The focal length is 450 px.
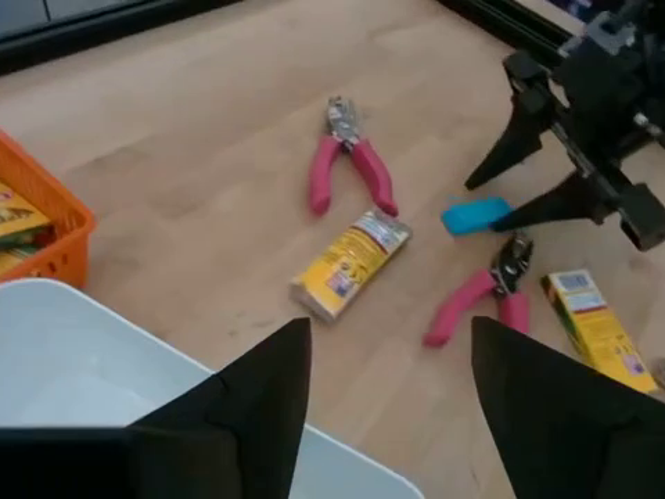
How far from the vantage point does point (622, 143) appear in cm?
30.3

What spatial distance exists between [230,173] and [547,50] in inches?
16.39

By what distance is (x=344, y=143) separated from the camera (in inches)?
14.29

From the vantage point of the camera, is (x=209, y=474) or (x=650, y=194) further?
(x=650, y=194)

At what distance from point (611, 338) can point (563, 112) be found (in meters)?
0.17

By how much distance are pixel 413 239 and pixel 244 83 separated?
8.16 inches

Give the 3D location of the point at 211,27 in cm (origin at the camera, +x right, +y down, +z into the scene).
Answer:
(-11.7, -21.6, 43.9)

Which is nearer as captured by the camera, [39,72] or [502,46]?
[39,72]

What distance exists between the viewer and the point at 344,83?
1.409ft

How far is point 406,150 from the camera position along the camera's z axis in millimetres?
392

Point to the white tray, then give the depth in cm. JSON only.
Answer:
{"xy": [39, 361], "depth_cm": 22.4}

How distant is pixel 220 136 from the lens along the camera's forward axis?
1.176ft

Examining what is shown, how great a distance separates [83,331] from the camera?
20.4 centimetres

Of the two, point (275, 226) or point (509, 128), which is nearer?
point (275, 226)

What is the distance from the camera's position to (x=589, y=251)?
363 mm

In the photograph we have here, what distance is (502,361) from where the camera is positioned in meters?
0.09

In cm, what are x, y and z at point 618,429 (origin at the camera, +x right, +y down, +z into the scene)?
(3.7, 2.3, 5.6)

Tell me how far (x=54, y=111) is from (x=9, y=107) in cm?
3.0
